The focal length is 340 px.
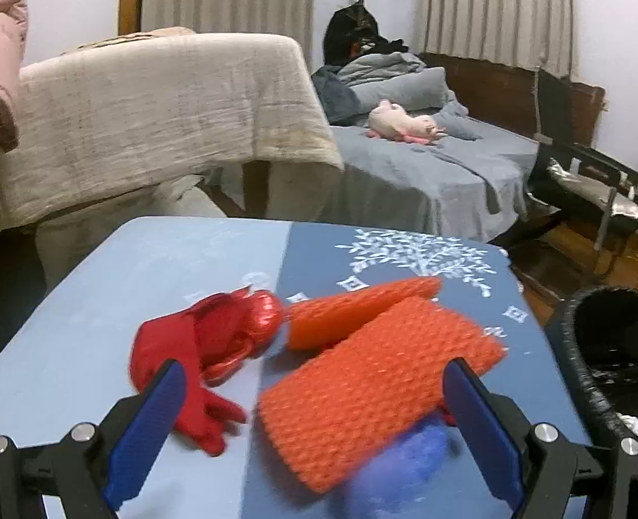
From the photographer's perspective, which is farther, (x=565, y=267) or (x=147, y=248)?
(x=565, y=267)

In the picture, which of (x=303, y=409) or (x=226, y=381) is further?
(x=226, y=381)

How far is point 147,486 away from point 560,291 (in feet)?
5.32

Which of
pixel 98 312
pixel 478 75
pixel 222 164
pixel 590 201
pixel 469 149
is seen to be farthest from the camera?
pixel 478 75

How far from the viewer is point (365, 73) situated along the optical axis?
66.26 inches

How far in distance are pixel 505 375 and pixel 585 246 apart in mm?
2121

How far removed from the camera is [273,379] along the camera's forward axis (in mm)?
258

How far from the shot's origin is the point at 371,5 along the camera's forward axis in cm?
264.4

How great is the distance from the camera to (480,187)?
102.9 cm

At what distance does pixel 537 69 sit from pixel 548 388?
4.558ft

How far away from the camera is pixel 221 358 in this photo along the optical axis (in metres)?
0.25

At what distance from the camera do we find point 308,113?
647 mm

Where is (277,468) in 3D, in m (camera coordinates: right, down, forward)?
(-0.026, 0.135, 0.191)

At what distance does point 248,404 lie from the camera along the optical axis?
235 millimetres

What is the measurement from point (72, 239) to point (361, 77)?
5.844ft

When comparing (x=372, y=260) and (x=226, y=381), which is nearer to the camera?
(x=226, y=381)

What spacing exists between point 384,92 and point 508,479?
5.927ft

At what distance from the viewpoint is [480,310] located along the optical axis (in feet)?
1.12

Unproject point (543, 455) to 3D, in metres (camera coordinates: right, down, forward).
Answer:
(0.053, 0.045, 0.057)

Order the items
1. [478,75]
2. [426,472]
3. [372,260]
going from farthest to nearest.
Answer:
[478,75] > [372,260] > [426,472]

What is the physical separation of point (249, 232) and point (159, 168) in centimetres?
25.9

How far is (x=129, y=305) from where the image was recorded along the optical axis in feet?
1.05

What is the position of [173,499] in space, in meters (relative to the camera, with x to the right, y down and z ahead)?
(-0.091, 0.149, 0.161)
